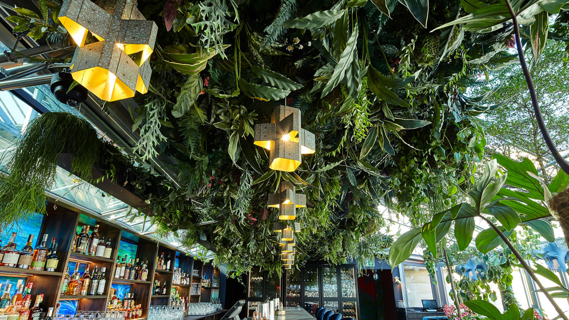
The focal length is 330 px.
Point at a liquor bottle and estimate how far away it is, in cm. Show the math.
Location: (40, 255)
Edges: (36, 269), (46, 234)
Apparent span = √((46 − 36)² + (269 − 234)²) = 36 px
Real span ≈ 32.7 cm
Distance from the camera = focal length × real span ÷ apparent span = 330 × 32.7 ÷ 36 = 299.8 cm
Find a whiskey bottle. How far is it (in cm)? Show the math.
Location: (26, 254)
Edges: (23, 268), (32, 234)
Apparent span = √((32 − 23)² + (268 − 234)²) = 35 px
Real span ≈ 29.1 cm
Distance from the camera = focal length × real span ÷ apparent span = 330 × 29.1 ÷ 35 = 274.4 cm
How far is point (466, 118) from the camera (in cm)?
173.6
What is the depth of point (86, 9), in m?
0.77
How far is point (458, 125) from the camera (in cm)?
171.6
